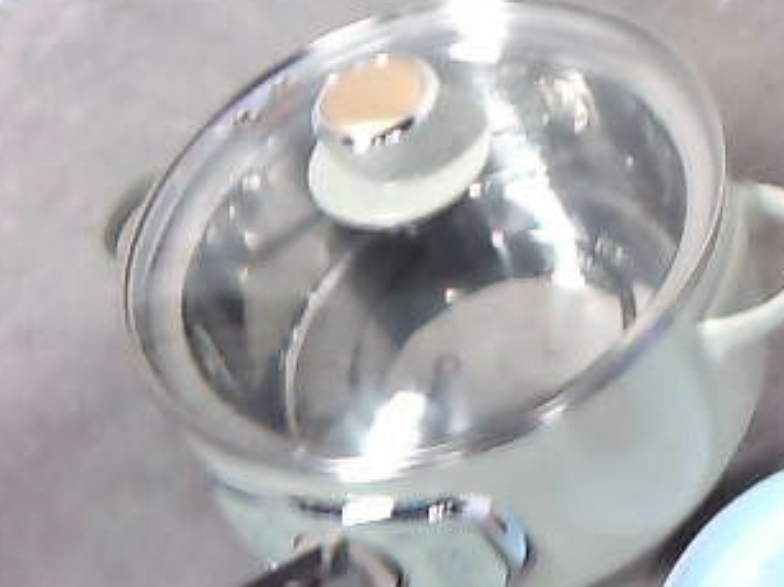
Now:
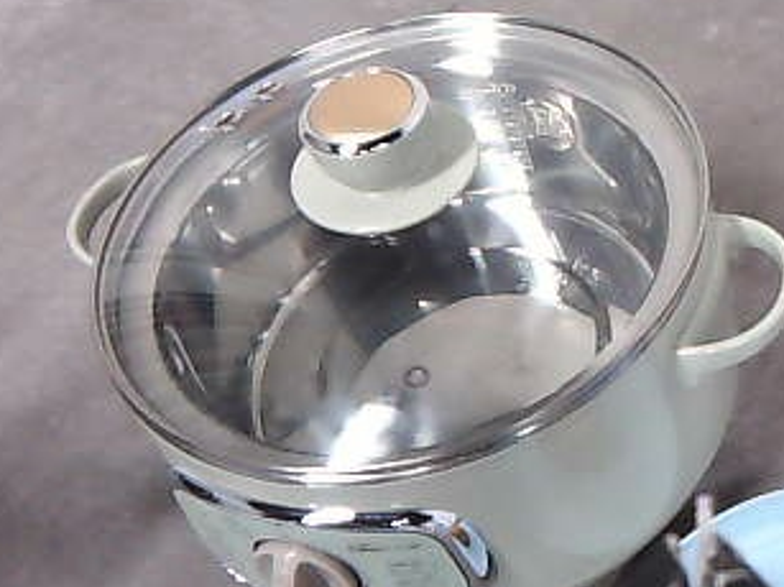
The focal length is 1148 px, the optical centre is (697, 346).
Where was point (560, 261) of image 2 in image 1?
[582, 241]
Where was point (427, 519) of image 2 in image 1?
[464, 505]
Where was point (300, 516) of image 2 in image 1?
[338, 510]
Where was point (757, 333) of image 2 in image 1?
[782, 302]
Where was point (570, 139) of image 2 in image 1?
[585, 117]
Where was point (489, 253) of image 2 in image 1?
[509, 238]
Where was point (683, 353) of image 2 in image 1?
[708, 327]
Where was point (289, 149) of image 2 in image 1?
[306, 144]
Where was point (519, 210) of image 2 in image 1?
[539, 192]
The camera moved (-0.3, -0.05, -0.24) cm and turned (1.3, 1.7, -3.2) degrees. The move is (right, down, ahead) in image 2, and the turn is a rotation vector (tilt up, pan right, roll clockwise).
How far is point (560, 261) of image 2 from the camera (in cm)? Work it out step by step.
In image 1: (582, 241)
Lens distortion: small
Corrected for the turn = (582, 241) rotated by (-1.3, -1.7, 3.2) degrees = (553, 260)
Parallax in x = 553 − 560 = -7 px, too small to triangulate
Estimated depth ≈ 55.6 cm
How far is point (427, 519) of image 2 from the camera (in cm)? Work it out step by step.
In image 1: (464, 505)
Lens distortion: small
Corrected for the turn = (464, 505) rotated by (-1.3, -1.7, 3.2) degrees = (418, 518)
Parallax in x = 418 − 427 = -9 px, too small to triangulate
Estimated depth ≈ 39.4 cm
